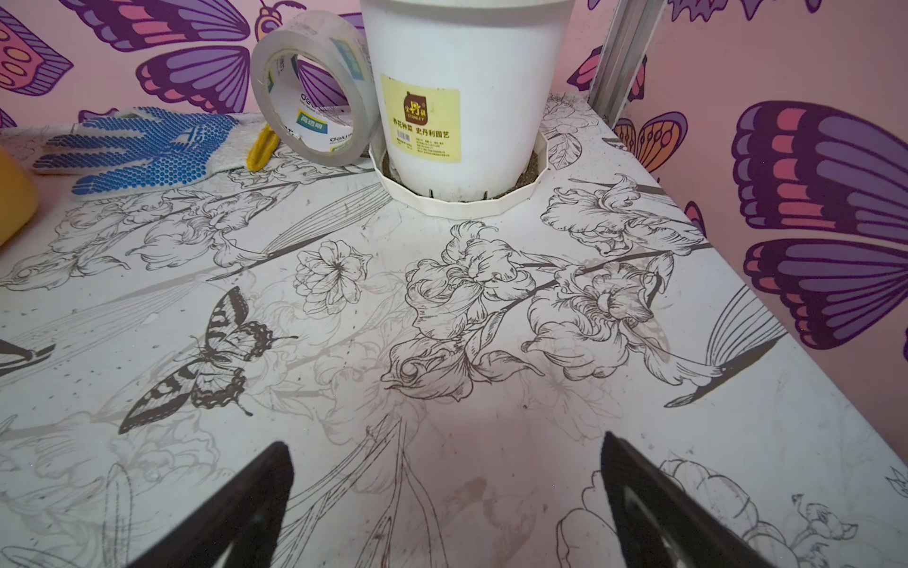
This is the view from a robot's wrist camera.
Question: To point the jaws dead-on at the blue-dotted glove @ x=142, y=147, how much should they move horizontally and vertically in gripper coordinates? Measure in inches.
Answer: left: 12.0; up: 2.2

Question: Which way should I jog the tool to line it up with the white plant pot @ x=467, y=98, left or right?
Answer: right

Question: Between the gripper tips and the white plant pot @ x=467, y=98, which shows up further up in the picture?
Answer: the white plant pot @ x=467, y=98

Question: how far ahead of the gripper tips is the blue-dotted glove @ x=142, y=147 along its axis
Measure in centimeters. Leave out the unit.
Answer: 27.2

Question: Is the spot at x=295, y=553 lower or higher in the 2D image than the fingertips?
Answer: lower

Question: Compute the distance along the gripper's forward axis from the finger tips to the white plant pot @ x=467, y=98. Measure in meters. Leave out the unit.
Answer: 0.166

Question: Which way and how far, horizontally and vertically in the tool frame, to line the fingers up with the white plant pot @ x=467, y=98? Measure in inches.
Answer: right: 0.5; up: 3.7

